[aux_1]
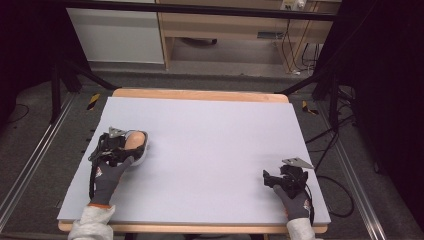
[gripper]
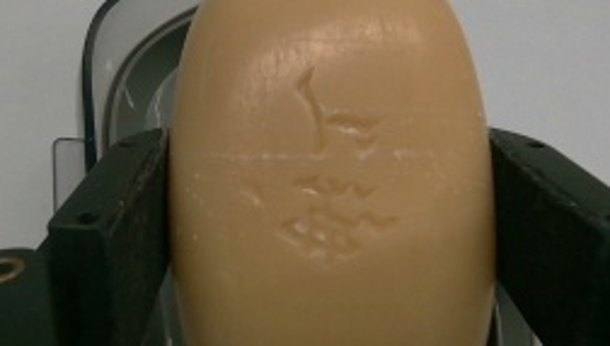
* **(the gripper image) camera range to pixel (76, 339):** 0.07 m
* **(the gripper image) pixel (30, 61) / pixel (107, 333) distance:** 0.15 m
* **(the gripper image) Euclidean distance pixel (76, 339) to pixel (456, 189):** 0.06 m
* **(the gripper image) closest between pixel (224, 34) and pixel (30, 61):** Pixel (224, 34)
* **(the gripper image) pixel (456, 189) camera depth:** 0.08 m
